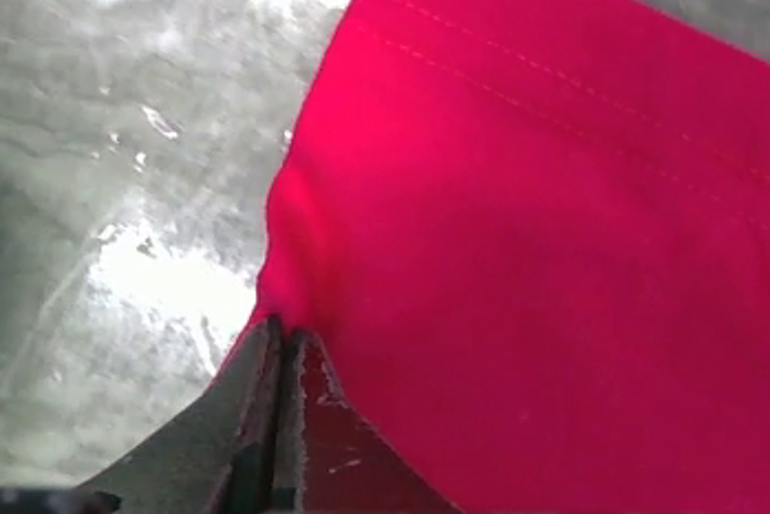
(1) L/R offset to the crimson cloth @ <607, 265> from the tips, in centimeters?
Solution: For the crimson cloth @ <607, 265>: 5.2 cm right.
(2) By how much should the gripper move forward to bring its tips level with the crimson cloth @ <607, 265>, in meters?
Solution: About 0.006 m, forward only.
